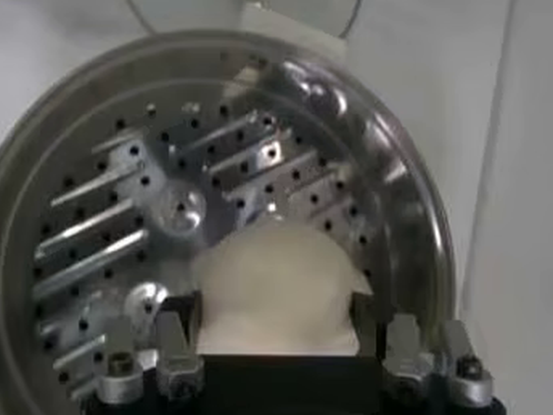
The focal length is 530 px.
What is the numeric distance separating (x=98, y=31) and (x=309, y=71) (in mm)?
282

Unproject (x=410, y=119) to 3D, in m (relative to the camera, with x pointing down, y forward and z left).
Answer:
(-0.101, 0.607, -0.153)

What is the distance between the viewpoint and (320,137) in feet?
1.354

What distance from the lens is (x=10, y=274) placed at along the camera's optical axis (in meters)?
0.329

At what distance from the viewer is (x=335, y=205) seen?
40.9 centimetres

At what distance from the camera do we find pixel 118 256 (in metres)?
0.359

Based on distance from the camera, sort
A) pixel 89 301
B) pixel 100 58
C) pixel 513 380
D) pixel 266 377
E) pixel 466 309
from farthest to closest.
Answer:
pixel 466 309
pixel 513 380
pixel 89 301
pixel 100 58
pixel 266 377

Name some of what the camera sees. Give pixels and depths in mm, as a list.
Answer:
- perforated tray (134, 214): 366 mm

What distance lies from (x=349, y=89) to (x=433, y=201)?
9.2 cm

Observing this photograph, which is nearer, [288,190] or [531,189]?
[288,190]

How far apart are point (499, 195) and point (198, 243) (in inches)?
14.93

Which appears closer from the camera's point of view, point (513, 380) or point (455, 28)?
point (513, 380)

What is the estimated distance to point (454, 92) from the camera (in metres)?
0.628

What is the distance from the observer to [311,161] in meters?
0.409

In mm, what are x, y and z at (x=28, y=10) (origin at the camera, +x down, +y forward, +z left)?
(-198, 507, 250)

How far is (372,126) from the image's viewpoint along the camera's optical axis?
36.1cm

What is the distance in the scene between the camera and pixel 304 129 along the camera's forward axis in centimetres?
41.1

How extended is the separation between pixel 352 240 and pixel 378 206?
32 millimetres
